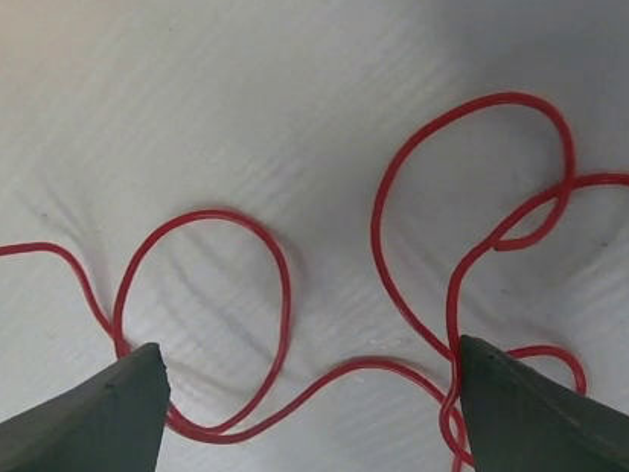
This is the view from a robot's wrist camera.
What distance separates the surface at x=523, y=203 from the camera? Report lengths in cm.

15.9 cm

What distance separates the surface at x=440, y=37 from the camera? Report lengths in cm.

15.4 cm

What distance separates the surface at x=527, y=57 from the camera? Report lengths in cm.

15.0 cm

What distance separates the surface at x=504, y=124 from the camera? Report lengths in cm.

15.6 cm

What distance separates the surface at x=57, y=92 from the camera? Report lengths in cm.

18.6 cm

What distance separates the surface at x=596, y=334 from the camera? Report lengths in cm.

16.2 cm

